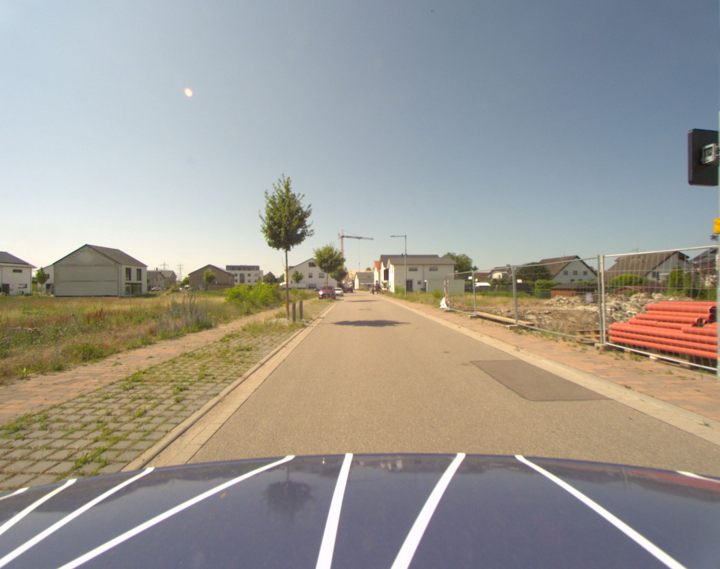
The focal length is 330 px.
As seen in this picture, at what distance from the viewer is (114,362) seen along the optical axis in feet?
22.6

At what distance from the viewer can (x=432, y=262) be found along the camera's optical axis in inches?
2593

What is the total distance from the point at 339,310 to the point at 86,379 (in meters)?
16.8

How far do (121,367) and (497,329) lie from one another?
10591 mm

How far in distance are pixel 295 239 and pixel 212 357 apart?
728 centimetres

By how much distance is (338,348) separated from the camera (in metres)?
8.94

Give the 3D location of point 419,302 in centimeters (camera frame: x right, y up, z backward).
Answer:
(461, -146, -2642)

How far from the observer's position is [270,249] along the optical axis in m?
14.4

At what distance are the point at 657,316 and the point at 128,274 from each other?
73.6 m

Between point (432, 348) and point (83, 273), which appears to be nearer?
point (432, 348)

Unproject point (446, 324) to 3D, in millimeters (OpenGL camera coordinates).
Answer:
(3341, -1556, -13080)

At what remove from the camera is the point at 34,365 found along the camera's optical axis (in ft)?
18.4

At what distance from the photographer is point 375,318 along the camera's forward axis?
16.1 metres

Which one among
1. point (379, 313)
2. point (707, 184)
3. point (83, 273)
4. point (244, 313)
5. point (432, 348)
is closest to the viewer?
point (707, 184)

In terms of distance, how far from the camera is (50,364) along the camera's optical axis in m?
5.79

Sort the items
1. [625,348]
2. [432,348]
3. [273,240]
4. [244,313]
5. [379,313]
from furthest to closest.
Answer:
[379,313] → [244,313] → [273,240] → [432,348] → [625,348]

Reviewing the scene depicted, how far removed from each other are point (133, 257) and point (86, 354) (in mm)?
72672

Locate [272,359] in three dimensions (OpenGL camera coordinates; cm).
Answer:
(-204, -172, -755)

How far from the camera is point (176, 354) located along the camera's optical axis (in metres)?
7.72

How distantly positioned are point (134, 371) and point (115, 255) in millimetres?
69252

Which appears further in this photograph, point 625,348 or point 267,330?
point 267,330

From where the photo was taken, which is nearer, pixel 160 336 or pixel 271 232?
pixel 160 336

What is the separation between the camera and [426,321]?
14564 millimetres
